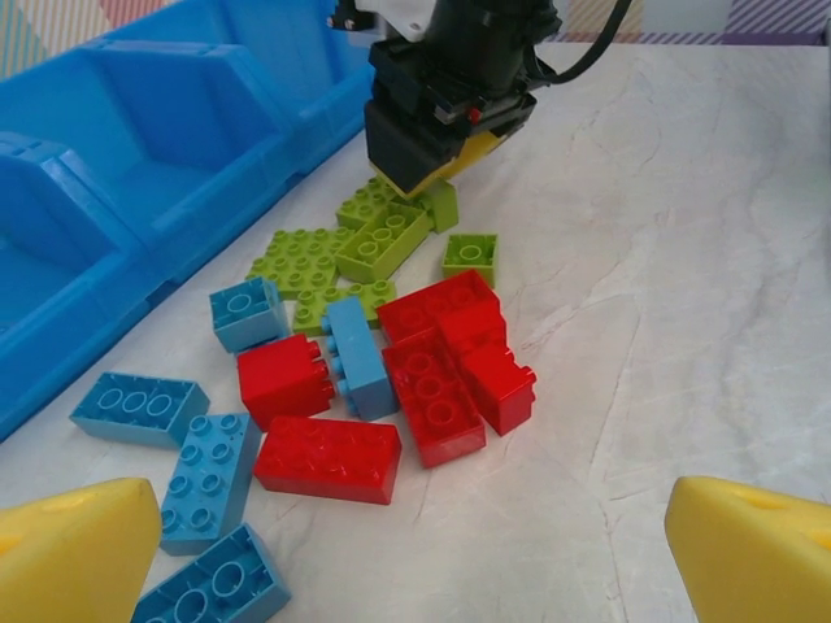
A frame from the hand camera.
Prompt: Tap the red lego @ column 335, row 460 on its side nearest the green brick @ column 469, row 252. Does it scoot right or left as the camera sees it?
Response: left

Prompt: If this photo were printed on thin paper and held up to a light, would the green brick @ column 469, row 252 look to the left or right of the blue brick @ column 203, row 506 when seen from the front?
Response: right

